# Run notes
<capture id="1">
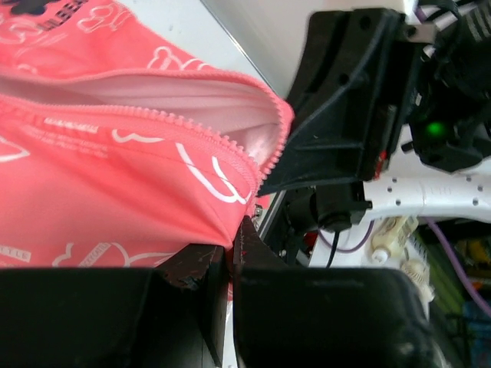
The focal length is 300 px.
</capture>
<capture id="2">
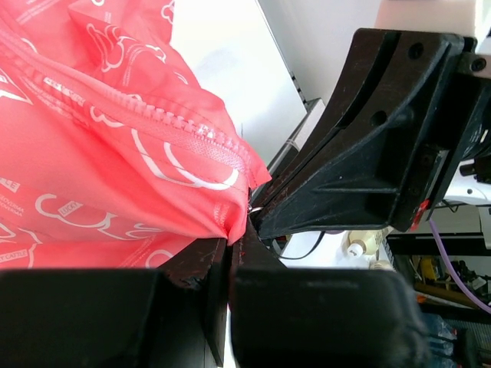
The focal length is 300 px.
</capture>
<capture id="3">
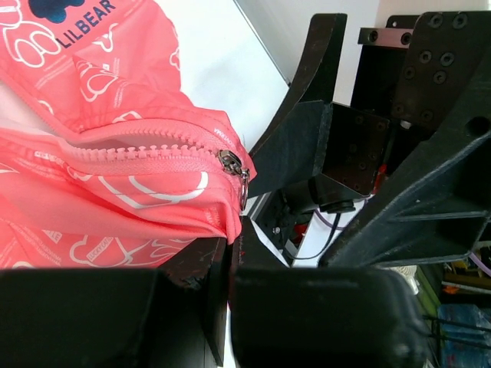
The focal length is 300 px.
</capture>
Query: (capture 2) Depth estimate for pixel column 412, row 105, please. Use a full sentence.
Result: The range from the camera to pixel column 412, row 105 is 5.7 inches.
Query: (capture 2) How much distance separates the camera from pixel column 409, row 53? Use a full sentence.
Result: Measured from the camera, pixel column 409, row 53 is 5.5 inches away.
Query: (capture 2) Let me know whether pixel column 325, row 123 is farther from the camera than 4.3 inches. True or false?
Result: True.
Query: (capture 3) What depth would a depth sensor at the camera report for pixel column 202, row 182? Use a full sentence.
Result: The distance from the camera to pixel column 202, row 182 is 4.3 inches.
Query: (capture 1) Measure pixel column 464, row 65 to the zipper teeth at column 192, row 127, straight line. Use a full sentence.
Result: The distance separating pixel column 464, row 65 and the zipper teeth at column 192, row 127 is roughly 8.0 inches.
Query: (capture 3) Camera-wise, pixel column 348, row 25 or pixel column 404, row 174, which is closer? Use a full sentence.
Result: Between pixel column 348, row 25 and pixel column 404, row 174, the one closer to the camera is pixel column 404, row 174.
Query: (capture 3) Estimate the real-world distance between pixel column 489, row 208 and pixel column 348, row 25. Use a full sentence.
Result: The Euclidean distance from pixel column 489, row 208 to pixel column 348, row 25 measures 23.2 inches.
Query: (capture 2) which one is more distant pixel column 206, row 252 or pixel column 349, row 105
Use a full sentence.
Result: Comparing pixel column 349, row 105 and pixel column 206, row 252, the more distant object is pixel column 349, row 105.
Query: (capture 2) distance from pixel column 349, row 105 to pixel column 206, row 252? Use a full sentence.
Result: A straight line from pixel column 349, row 105 to pixel column 206, row 252 would be 4.4 inches long.
